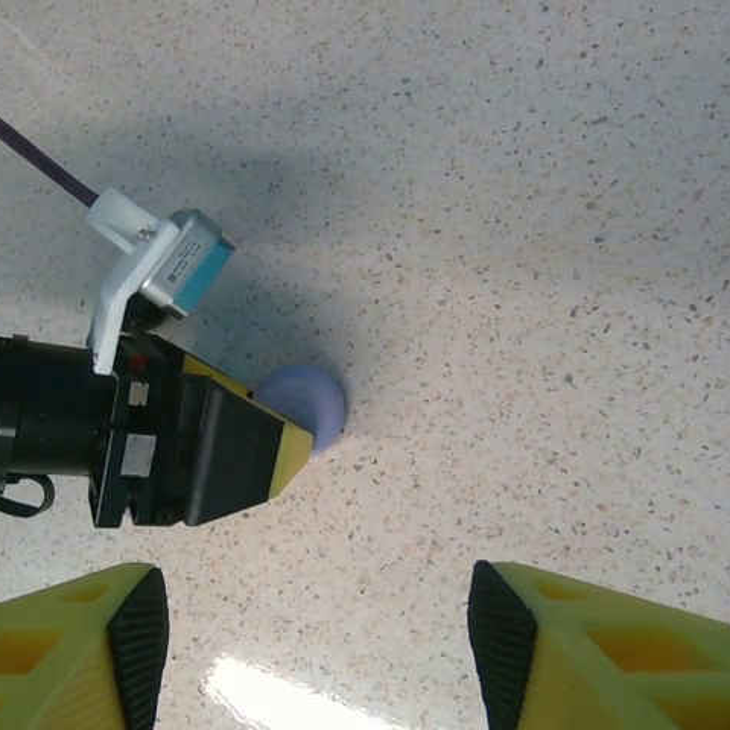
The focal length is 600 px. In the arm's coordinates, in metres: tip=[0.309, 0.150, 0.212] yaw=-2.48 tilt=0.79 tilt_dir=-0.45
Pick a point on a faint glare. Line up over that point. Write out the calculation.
Faint glare: pixel (265, 700)
Going straight down, the gripper lands at: (498, 539)
Gap right in the image ≈ -0.122 m
Gap up in the image ≈ -0.082 m
Image right, in the arm's axes = (cos(yaw), sin(yaw)) = (cos(-2.48), sin(-2.48)) = (-0.789, -0.614)
Image up, in the arm's axes = (-sin(yaw), cos(yaw)) = (0.614, -0.789)
Move = gap right × image right + gap up × image up = -0.122 × (-0.789, -0.614) + (-0.082) × (0.614, -0.789) = (0.046, 0.140) m
Target = tip + move = (0.309, 0.150) + (0.046, 0.140) = (0.355, 0.290) m
Distance to move = √(0.046² + 0.140²) = 0.147 m
Lined up before moving (within 0.02 m)? 0.147 ≥ 0.02, so no
